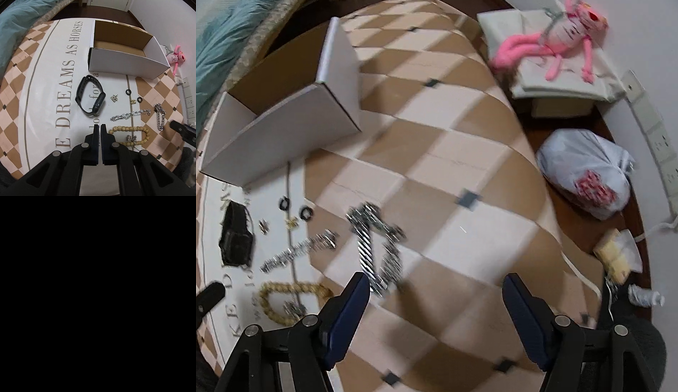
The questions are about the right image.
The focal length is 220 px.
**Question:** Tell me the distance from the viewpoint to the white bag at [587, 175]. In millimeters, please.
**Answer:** In this image, the depth of the white bag at [587, 175] is roughly 433 mm.

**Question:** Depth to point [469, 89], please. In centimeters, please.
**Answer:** In this image, the depth of point [469, 89] is roughly 18.3 cm.

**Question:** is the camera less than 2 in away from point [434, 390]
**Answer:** no

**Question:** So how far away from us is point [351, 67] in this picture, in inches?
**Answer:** The estimated depth of point [351, 67] from the camera is 7.3 in.

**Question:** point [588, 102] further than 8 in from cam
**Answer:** yes

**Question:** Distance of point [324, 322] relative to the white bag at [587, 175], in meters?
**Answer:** The straight-line distance between the white bag at [587, 175] and point [324, 322] is 0.552 m.

